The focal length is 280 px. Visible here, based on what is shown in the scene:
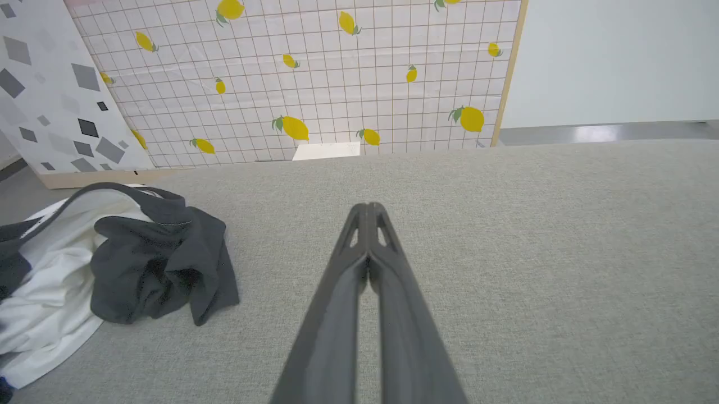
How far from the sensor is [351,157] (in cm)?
44.4

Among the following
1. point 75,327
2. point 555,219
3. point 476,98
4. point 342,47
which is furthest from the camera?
point 476,98

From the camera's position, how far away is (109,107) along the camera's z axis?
2.877 ft

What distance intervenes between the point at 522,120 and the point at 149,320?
1.27 metres

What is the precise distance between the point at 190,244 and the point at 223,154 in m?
0.86

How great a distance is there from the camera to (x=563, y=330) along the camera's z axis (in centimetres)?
19.7

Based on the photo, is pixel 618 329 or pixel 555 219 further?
pixel 555 219

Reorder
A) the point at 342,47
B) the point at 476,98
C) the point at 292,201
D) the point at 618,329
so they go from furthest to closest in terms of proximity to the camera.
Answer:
the point at 476,98 → the point at 342,47 → the point at 292,201 → the point at 618,329

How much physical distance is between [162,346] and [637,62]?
1.51m

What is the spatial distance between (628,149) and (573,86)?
783 mm

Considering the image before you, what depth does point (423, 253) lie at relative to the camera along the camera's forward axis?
0.860 ft

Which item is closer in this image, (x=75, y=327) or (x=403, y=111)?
(x=75, y=327)

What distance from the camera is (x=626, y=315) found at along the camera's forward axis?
7.88 inches

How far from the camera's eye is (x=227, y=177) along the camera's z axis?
16.52 inches

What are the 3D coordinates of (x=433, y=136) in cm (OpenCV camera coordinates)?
(25.9, -19.2, 93.3)

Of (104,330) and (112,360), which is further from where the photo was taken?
(104,330)

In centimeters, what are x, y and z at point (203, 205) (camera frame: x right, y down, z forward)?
(-20.4, 1.7, 36.1)

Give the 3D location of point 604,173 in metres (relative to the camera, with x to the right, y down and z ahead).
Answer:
(0.326, -0.024, 0.349)

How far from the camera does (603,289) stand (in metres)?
0.22

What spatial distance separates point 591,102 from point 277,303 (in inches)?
53.00

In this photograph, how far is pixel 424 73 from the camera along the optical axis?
81.2 centimetres

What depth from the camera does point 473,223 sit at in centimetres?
28.9

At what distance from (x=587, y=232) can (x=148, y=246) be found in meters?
0.41
